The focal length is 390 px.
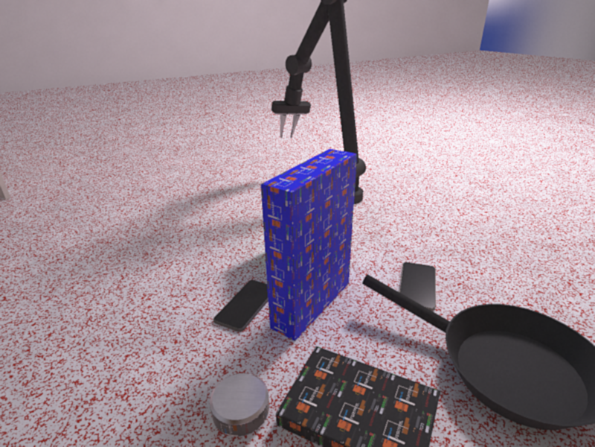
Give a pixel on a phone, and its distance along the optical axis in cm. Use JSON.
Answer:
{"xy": [419, 284], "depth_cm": 82.6}

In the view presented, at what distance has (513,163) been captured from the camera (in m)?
1.468

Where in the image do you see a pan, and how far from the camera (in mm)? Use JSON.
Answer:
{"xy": [516, 360], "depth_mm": 650}

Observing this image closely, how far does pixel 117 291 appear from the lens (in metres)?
0.832

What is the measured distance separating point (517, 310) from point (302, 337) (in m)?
0.393

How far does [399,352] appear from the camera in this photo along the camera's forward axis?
67.5 centimetres

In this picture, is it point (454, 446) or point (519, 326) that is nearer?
point (454, 446)

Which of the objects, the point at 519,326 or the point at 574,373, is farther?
the point at 519,326

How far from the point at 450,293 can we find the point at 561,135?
4.613 feet

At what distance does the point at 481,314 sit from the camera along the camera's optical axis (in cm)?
70.9

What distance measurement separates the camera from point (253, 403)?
0.552 meters

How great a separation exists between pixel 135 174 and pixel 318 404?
3.788 feet

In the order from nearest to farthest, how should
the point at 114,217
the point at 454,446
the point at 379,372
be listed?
the point at 454,446 → the point at 379,372 → the point at 114,217

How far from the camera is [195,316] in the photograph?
0.760m

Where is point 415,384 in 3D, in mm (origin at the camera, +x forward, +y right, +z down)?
(585, 178, 242)

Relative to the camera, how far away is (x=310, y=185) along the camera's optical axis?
59.6 cm

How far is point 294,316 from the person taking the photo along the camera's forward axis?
67.1 cm

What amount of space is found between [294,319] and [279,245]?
0.146 m

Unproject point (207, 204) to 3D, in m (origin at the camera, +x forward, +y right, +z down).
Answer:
(1.198, -0.277, -0.059)

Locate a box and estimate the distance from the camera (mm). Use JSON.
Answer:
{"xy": [308, 238], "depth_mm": 636}
